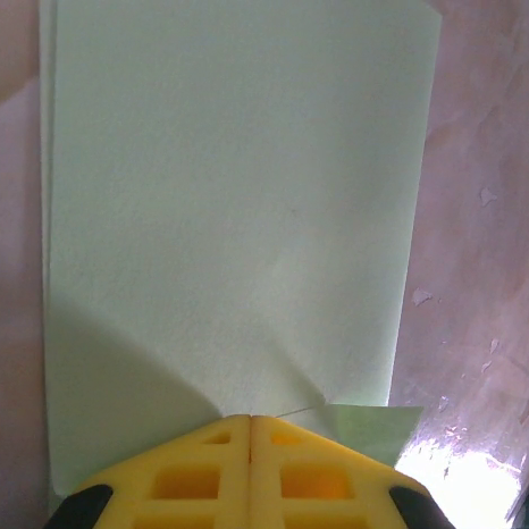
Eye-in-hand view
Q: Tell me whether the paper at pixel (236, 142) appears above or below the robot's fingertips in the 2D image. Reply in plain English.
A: The paper at pixel (236, 142) appears above the robot's fingertips in the 2D image.
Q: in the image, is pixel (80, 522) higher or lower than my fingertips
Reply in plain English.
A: Pixel (80, 522) is lower in the image.
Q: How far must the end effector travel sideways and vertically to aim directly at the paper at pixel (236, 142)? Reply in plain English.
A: 0.3 cm left and 5.8 cm up in the gripper frame.
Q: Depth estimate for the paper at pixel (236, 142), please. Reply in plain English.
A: Roughly 8.0 cm from the viewpoint.
